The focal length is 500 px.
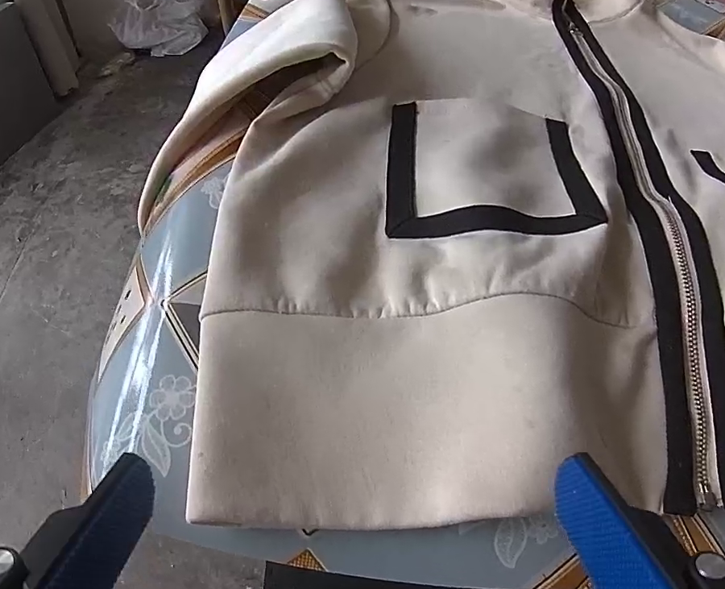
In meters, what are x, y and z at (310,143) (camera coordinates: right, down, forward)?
(-0.029, -0.086, 0.271)

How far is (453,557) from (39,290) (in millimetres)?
990

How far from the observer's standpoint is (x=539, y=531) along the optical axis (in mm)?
158

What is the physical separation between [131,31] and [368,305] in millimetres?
1601

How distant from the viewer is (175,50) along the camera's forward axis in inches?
54.70

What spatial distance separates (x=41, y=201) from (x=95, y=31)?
79.7 cm

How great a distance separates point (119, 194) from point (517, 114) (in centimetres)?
97.1

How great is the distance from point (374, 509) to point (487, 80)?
0.299 m

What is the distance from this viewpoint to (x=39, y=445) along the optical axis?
670 mm

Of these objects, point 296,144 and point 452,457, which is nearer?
point 452,457

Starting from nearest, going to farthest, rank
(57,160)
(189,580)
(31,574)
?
(31,574), (189,580), (57,160)

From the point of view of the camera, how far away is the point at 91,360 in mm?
765

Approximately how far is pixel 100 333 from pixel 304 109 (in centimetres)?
68.5

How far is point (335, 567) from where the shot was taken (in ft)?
0.535

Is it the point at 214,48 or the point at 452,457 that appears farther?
the point at 214,48

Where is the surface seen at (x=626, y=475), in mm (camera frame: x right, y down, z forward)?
(97, 64, 153)

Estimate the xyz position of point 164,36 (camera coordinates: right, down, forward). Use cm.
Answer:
(-63.0, -84.6, 135.9)

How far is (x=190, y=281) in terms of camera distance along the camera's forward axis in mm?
233

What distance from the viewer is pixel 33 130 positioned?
1.176 m

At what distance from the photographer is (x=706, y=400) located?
0.167 metres

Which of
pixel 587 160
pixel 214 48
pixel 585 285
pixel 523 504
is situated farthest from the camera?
pixel 214 48

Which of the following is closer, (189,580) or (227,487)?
(227,487)

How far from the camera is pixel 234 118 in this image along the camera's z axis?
30.4cm
